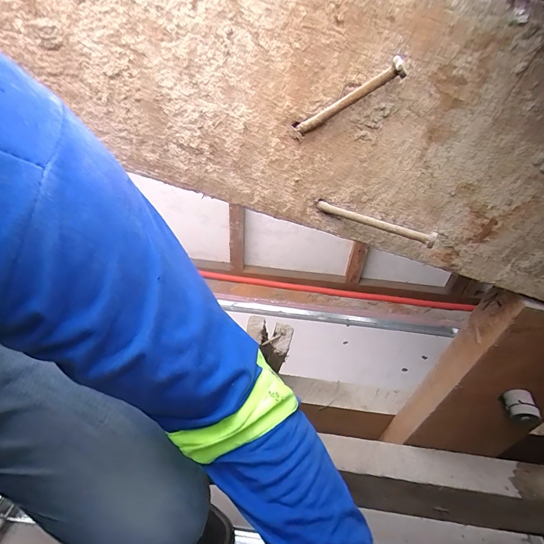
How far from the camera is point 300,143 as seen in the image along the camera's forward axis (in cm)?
19.9

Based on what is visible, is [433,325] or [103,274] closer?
[103,274]

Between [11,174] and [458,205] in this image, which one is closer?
[11,174]

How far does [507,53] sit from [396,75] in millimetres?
57

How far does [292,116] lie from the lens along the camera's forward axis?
19.0 centimetres

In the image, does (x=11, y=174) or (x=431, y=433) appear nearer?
(x=11, y=174)

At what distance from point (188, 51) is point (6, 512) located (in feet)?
3.300

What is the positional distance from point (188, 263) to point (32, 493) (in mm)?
256

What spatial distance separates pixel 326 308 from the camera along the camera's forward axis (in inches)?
48.93

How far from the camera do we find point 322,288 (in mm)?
1252

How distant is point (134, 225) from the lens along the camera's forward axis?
17.1 centimetres

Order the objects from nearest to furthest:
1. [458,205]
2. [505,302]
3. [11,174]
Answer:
[11,174] < [458,205] < [505,302]

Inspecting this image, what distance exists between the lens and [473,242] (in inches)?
9.14

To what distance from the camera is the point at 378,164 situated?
0.203 metres

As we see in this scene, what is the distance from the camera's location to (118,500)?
277mm

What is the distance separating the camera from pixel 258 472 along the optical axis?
25.7 centimetres

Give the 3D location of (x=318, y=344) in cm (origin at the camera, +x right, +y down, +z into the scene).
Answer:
(16.0, 25.2, 117.9)

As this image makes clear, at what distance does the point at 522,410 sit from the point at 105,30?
17.07 inches

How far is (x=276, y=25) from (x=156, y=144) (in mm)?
96

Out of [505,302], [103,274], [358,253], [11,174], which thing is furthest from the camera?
[358,253]

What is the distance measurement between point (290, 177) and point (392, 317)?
1.118 meters

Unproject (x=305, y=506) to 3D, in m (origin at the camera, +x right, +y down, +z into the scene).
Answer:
(0.025, 0.174, 0.252)

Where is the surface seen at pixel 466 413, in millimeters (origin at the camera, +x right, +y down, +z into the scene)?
(215, 157, 378)
